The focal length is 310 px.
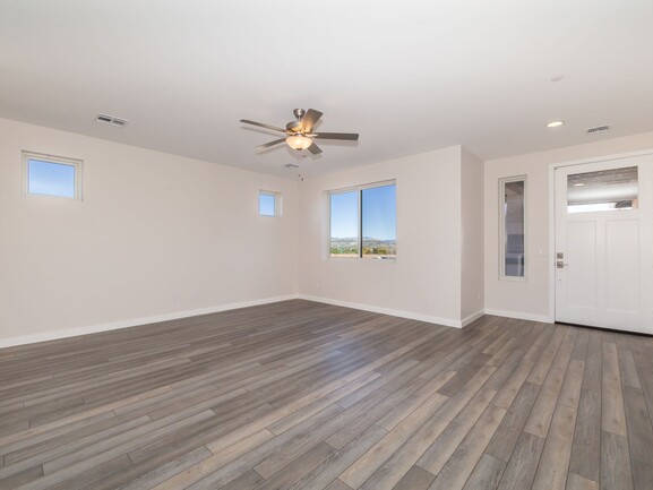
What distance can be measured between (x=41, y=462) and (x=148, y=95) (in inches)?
124

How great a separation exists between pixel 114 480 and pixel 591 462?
8.85 ft

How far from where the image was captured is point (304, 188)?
7.34m

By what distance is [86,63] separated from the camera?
8.94 feet

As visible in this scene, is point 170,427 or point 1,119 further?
point 1,119

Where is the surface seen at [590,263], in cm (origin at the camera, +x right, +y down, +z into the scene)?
(398, 27, 467)

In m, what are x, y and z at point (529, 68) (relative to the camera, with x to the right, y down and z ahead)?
(1.75, -1.52, 2.68)

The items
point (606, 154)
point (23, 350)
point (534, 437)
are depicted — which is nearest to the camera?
point (534, 437)

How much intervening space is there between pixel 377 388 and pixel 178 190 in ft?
15.2

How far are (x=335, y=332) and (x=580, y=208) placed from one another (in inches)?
165

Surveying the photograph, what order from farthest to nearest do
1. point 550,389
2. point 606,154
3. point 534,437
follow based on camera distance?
point 606,154, point 550,389, point 534,437

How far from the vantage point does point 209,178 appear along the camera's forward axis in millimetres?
5902

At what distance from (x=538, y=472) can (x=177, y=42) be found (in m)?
3.72

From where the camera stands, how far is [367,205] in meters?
6.37

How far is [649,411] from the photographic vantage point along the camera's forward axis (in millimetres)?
2348

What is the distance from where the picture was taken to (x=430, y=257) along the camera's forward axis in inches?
203

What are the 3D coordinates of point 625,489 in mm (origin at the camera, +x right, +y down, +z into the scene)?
(1561, 1275, 1613)

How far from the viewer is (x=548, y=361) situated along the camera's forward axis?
3.37 metres

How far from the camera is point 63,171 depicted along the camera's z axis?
14.7ft

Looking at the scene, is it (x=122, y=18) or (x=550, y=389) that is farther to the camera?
(x=550, y=389)

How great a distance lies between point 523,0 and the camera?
6.40ft

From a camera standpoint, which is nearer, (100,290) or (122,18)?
(122,18)

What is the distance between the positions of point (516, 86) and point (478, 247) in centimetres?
300
